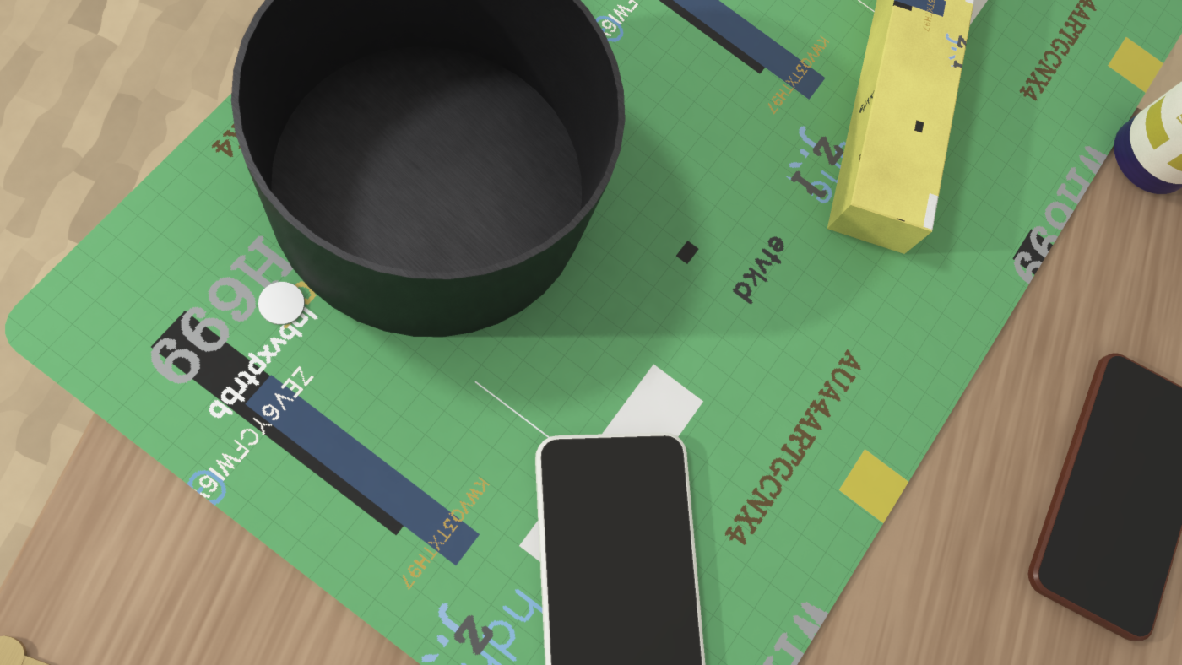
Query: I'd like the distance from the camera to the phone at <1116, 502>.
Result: approx. 22.1 inches
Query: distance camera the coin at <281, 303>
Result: approx. 20.6 inches
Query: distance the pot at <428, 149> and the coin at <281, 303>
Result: approx. 4.3 inches
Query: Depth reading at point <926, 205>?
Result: approx. 22.0 inches
